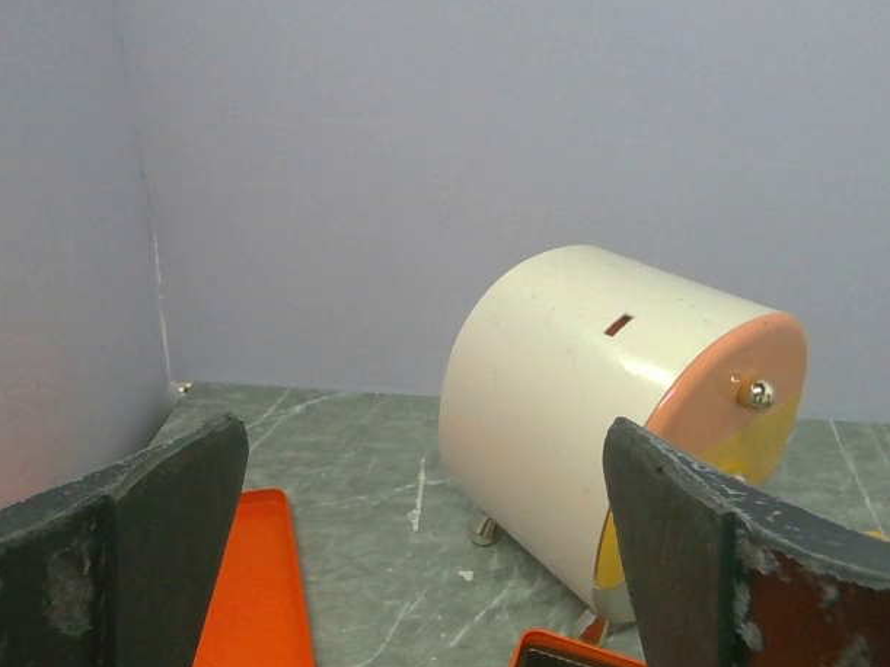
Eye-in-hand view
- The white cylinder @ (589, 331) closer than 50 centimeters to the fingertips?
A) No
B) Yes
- B)
